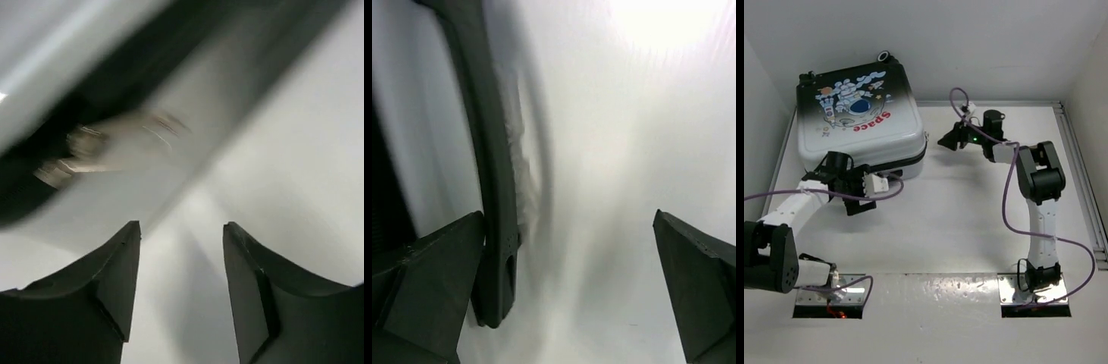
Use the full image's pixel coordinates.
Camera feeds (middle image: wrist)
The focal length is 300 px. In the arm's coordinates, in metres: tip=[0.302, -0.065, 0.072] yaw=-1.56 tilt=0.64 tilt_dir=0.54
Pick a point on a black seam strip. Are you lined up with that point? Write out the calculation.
Black seam strip: at (491, 151)
Going straight down, the gripper lands at: (604, 179)
Offset right in the image ≈ -0.029 m
Offset up in the image ≈ 0.036 m
Image right, in the arm's axes = (cos(yaw), sin(yaw)) = (cos(-1.56), sin(-1.56)) = (0.011, -1.000)
Image up, in the arm's axes = (-sin(yaw), cos(yaw)) = (1.000, 0.011)
Move = offset right · image right + offset up · image up = -0.029 · (0.011, -1.000) + 0.036 · (1.000, 0.011) = (0.036, 0.029) m
New position = tip + move = (0.302, -0.065) + (0.036, 0.029) = (0.338, -0.036) m
Distance to move = √(0.036² + 0.029²) = 0.046 m
Lined up (within 0.02 m)? 0.046 ≥ 0.02, so no
